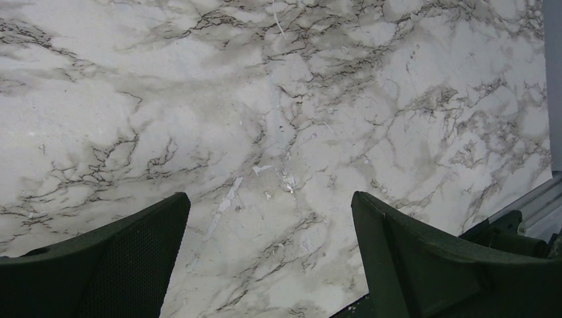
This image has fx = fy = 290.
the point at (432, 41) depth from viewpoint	37.3 centimeters
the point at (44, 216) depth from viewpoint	18.6 centimeters
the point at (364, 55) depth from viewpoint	31.7 centimeters
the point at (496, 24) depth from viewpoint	44.9 centimeters
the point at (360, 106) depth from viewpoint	31.6 centimeters
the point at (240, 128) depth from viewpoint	25.0 centimeters
